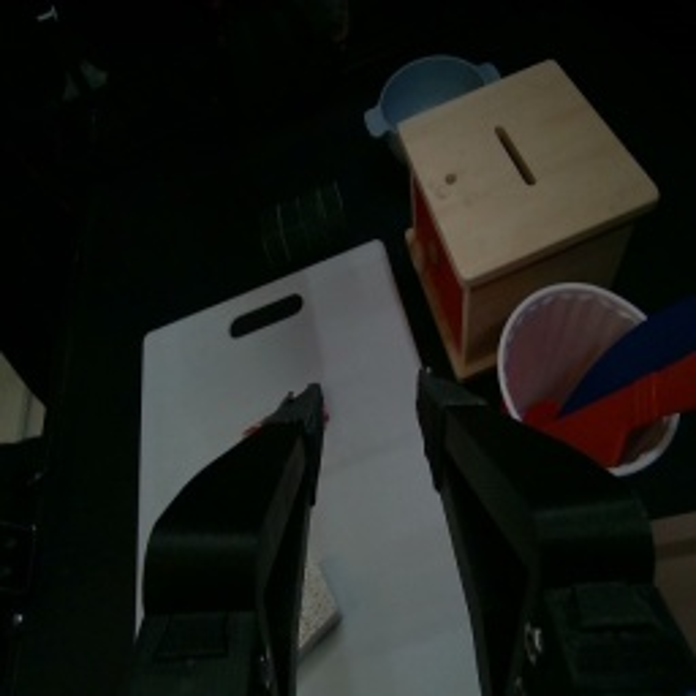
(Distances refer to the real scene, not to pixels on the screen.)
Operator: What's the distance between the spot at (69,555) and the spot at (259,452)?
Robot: ~14 in
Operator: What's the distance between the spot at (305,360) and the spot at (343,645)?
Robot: ~7 in
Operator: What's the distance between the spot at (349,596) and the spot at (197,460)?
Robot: ~6 in
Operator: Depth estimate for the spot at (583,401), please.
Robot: ~10 in
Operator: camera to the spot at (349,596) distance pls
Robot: ~12 in
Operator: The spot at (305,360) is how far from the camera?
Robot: ~16 in
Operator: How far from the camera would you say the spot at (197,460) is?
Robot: ~15 in
